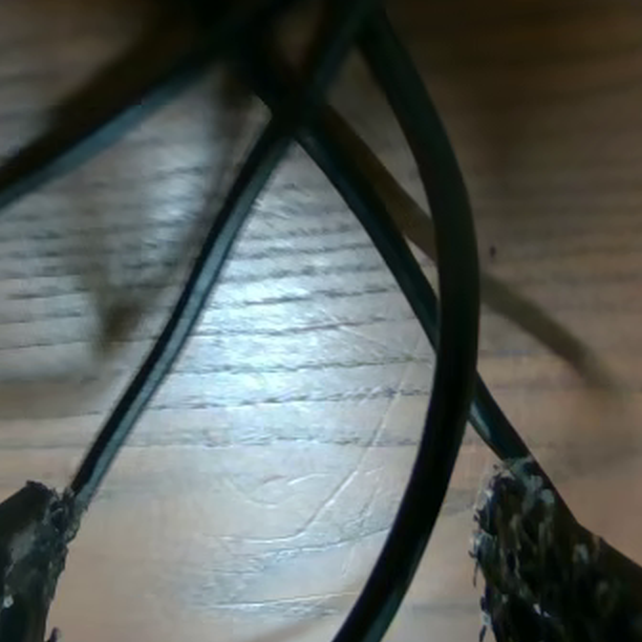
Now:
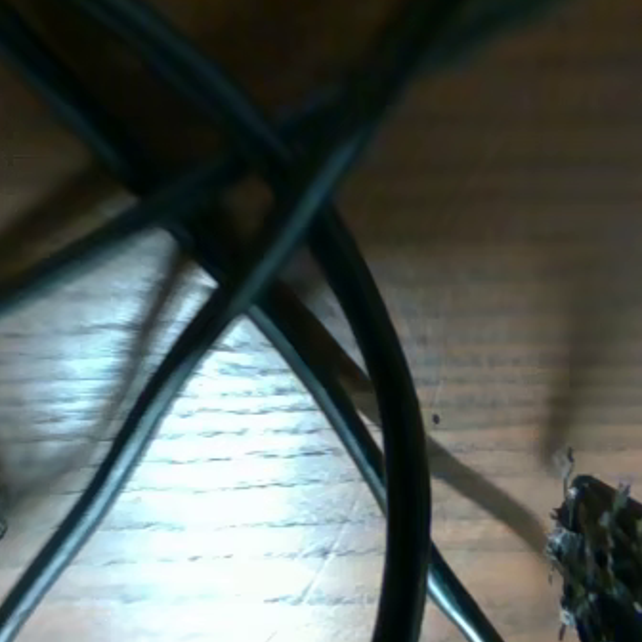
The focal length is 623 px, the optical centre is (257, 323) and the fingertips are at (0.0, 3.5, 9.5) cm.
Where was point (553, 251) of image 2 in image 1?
[610, 66]
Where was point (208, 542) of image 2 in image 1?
[283, 384]
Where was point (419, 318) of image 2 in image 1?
[476, 146]
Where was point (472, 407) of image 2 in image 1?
[529, 238]
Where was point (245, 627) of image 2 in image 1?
[320, 469]
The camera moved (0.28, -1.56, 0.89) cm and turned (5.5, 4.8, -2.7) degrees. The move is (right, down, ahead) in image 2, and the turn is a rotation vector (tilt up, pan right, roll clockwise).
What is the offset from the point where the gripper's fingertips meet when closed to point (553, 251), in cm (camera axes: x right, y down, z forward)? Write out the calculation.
In image 1: (610, 66)
Lens distortion: small
With the camera's turn undone = (610, 66) rotated by (-5.5, -4.8, 2.7) degrees = (544, 157)
Parallax in y = 157 − 251 = -94 px
Pixels from centre = 157 − 323 = -166 px
Depth = (focal length × move down − pixels from centre × move ahead) ÷ parallax = (623 × (-1.56) − (-166) × 0.89) ÷ (-94) = (-971.88 − (-147.74)) ÷ (-94) = -824.14 ÷ (-94) = 8.8 cm
Right of the camera = (x − centre x) × depth ÷ focal length = (553 − 257) × 8.8 ÷ 623 = 4.2 cm
Down from the camera = (y − centre y) × depth ÷ focal length = (251 − 323) × 8.8 ÷ 623 = -1.0 cm
From the fingertips = (right, down, depth) − fingertips = (4.2, -1.0, 8.8) − (0.0, 3.5, 9.5) = (4.2, -4.5, -0.7) cm
Would the fingertips close on that exact spot? no
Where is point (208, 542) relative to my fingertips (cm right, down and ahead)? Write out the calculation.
In image 1: (283, 384)
Lens distortion: small
With the camera's turn undone = (283, 384) rotated by (-5.5, -4.8, 2.7) degrees = (226, 445)
Parallax in y = 445 − 542 = -97 px
Pixels from centre = 445 − 323 = 122 px
Depth = (focal length × move down − pixels from centre × move ahead) ÷ parallax = (623 × (-1.56) − 122 × 0.89) ÷ (-97) = (-971.88 − 108.58) ÷ (-97) = -1080.46 ÷ (-97) = 11.1 cm
Right of the camera = (x − centre x) × depth ÷ focal length = (208 − 257) × 11.1 ÷ 623 = -0.9 cm
Down from the camera = (y − centre y) × depth ÷ focal length = (542 − 323) × 11.1 ÷ 623 = 3.9 cm
From the fingertips = (right, down, depth) − fingertips = (-0.9, 3.9, 11.1) − (0.0, 3.5, 9.5) = (-0.9, 0.4, 1.6) cm
Would the fingertips close on that exact spot? maybe
